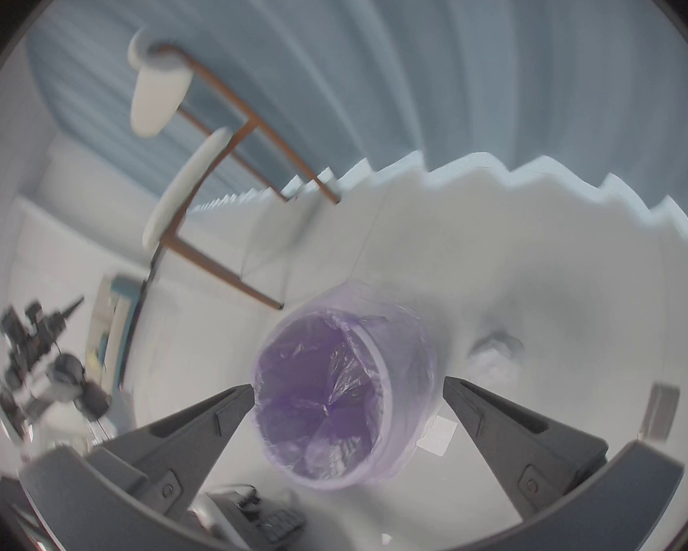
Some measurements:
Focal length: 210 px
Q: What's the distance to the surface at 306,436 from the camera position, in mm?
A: 232 millimeters or so.
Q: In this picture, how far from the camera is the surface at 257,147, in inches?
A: It's roughly 30.2 inches from the lens.
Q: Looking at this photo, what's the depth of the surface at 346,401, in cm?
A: Somewhere near 29.2 centimeters.
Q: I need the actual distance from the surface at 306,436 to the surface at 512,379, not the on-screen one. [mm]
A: Best guess: 347 millimeters.
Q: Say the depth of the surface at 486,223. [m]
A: The camera is 0.414 meters from the surface at 486,223.
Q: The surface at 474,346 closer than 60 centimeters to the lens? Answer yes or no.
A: yes
